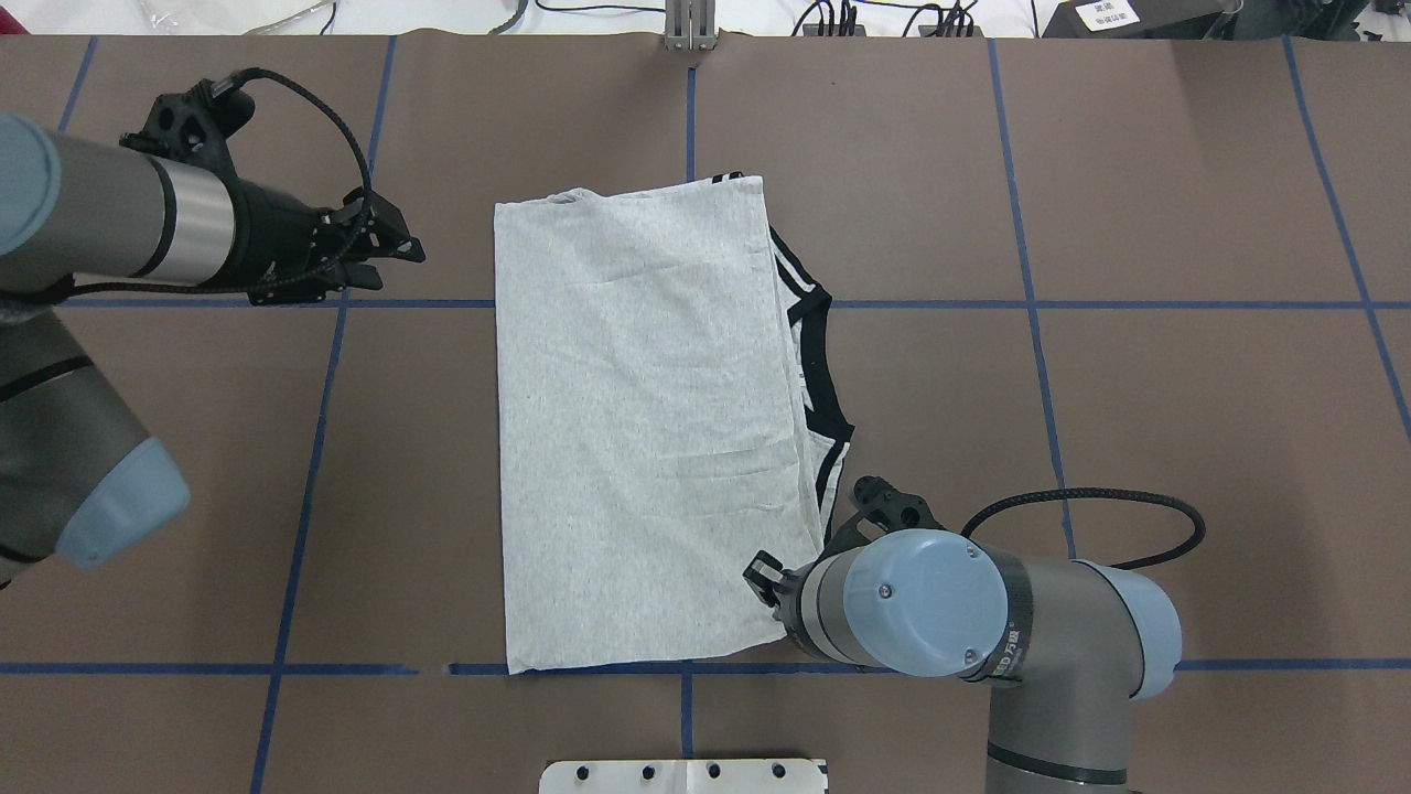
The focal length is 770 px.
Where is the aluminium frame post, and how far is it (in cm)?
(688, 24), 99.3 cm
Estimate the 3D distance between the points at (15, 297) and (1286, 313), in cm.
116.0
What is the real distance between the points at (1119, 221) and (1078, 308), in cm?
13.8
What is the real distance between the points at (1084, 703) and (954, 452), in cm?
43.4
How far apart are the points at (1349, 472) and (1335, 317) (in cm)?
19.2
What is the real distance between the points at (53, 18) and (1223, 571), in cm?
173.1
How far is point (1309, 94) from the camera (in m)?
1.024
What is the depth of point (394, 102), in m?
0.988
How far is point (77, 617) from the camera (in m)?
0.762
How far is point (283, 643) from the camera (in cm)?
76.2
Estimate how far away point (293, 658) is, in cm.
75.9
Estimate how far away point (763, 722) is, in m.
0.741
